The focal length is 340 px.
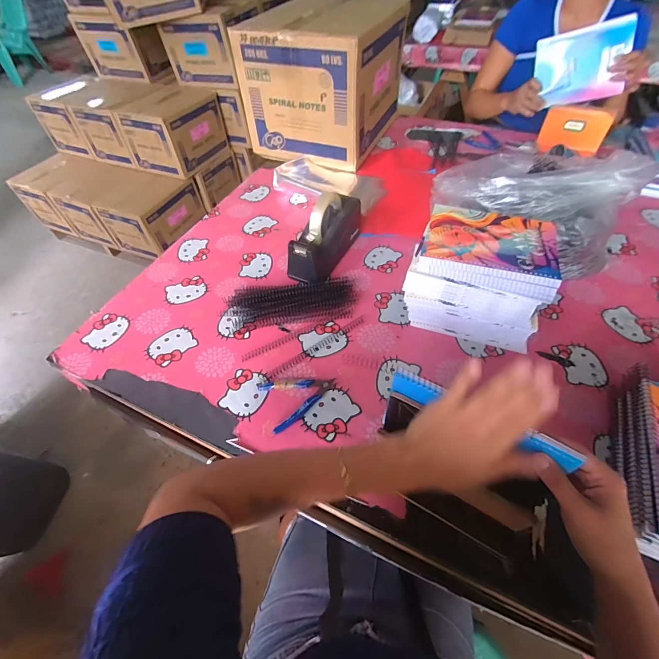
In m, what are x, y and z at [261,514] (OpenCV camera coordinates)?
(-0.066, 0.181, 0.327)

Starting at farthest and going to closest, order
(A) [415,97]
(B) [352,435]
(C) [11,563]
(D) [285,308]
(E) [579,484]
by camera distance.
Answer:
(A) [415,97]
(C) [11,563]
(D) [285,308]
(B) [352,435]
(E) [579,484]

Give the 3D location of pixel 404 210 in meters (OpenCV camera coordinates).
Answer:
(0.186, -0.294, 0.831)

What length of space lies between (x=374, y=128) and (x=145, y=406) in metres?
0.953

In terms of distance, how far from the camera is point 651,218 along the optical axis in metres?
0.811

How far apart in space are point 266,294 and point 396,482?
448 mm

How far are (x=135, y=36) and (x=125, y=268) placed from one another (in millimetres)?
1326

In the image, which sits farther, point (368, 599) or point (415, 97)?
point (415, 97)

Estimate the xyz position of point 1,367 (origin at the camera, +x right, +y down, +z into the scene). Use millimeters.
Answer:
(-1707, 196, 1747)

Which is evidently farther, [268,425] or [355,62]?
[355,62]

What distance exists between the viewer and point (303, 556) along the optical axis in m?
0.616

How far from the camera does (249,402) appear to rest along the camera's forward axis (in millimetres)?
541

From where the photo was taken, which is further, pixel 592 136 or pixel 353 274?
pixel 592 136

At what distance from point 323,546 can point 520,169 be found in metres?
0.842

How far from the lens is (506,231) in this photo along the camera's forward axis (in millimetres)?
551

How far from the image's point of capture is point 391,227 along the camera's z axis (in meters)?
0.798

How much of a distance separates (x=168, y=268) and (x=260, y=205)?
30.1cm

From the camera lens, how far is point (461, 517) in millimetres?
426

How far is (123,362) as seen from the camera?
0.598 meters

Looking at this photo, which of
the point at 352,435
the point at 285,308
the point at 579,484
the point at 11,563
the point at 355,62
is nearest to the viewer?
the point at 579,484

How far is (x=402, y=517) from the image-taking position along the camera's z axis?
1.436 feet

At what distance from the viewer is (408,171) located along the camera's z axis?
3.142 ft

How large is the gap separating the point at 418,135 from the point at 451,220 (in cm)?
67.7
